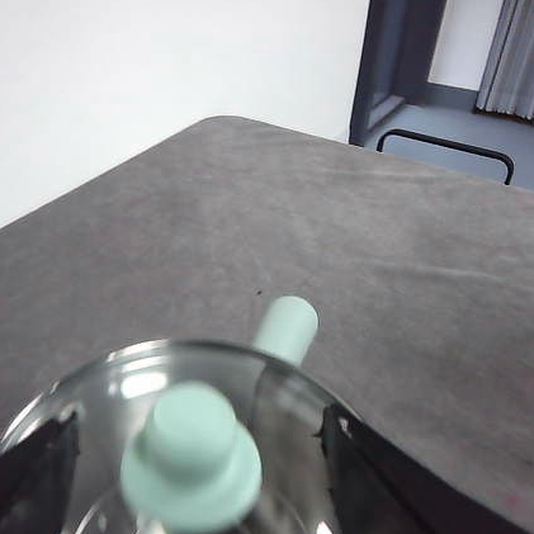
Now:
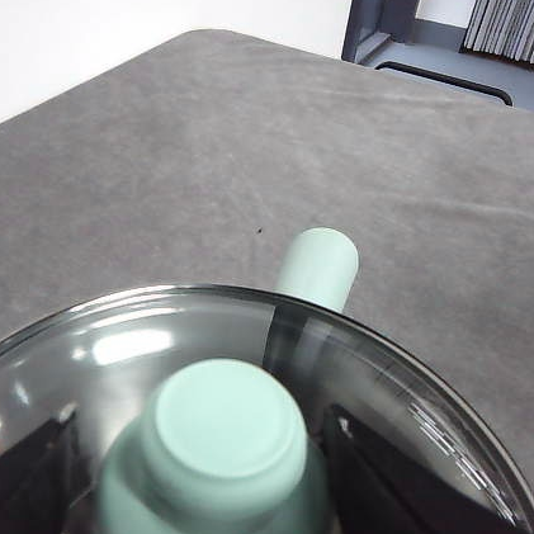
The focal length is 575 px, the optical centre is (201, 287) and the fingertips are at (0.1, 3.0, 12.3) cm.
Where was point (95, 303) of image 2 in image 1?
[120, 355]
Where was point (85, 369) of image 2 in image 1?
[117, 402]
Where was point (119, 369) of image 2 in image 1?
[140, 401]
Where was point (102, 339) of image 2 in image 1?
[125, 381]
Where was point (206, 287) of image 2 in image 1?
[196, 342]
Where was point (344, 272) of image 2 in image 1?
[304, 332]
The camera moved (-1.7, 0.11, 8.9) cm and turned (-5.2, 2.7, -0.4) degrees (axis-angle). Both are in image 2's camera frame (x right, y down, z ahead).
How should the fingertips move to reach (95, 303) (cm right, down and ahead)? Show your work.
Match in image 1: (120, 355)
Lens distortion: small
Without the rotation = (120, 355) rotated by (5.2, -2.7, 0.4) degrees = (92, 302)
Parallax in x = 92 - 95 = -3 px, too small to triangulate
Estimated depth ~ 18.6 cm
Right of the camera = (x - centre x) * depth / focal length = (95 - 201) * 18.6 / 575 = -3.4 cm
Down from the camera = (y - centre y) * depth / focal length = (303 - 287) * 18.6 / 575 = 0.5 cm
Offset = (right, down, depth) - fingertips = (-3.4, 0.5, 18.6) - (0.1, 3.0, 12.3) = (-3.5, -2.5, 6.3) cm
Would the fingertips close on that exact spot? no
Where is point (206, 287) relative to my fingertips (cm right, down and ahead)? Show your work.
Match in image 1: (196, 342)
Lens distortion: small
Without the rotation = (196, 342) rotated by (5.2, -2.7, 0.4) degrees = (169, 290)
Parallax in x = 169 - 206 = -37 px
Pixels from centre = 169 - 201 = -32 px
Depth = (focal length * move right - pixels from centre * move ahead) / parallax = (575 * (-1.7) - (-32) * 8.9) / (-37) = (-977.5 - (-284.8)) / (-37) = -692.7 / (-37) = 18.7 cm
Right of the camera = (x - centre x) * depth / focal length = (206 - 201) * 18.7 / 575 = 0.2 cm
Down from the camera = (y - centre y) * depth / focal length = (287 - 287) * 18.7 / 575 = 0.0 cm
Offset = (right, down, depth) - fingertips = (0.2, 0.0, 18.7) - (0.1, 3.0, 12.3) = (0.1, -3.0, 6.4) cm
Would the fingertips close on that exact spot? no
